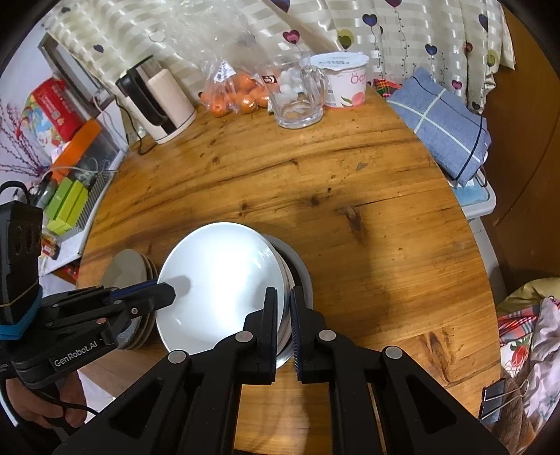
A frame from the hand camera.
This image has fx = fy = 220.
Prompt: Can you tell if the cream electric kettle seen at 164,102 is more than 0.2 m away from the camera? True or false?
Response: true

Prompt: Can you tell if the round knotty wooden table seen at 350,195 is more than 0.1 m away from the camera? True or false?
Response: true

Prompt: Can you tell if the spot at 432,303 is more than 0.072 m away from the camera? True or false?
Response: true

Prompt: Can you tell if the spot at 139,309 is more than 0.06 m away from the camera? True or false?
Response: true

